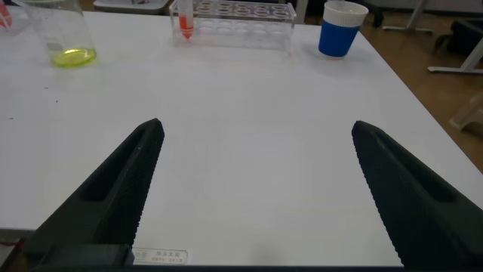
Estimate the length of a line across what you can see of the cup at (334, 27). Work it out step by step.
True size ≈ 6.6 cm
Edge pixels: (322, 26), (358, 31)
Apparent size = √((358 - 322)² + (31 - 26)²) = 36 px
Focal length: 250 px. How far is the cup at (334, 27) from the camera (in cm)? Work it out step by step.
Distance from the camera = focal length × true size / apparent size = 250 × 6.6 / 36 = 45.8 cm
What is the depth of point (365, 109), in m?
0.38
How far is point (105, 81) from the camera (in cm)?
39.7
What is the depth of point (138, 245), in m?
0.21
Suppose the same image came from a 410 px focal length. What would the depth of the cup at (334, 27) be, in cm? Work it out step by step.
Distance from the camera = focal length × true size / apparent size = 410 × 6.6 / 36 = 75.2 cm
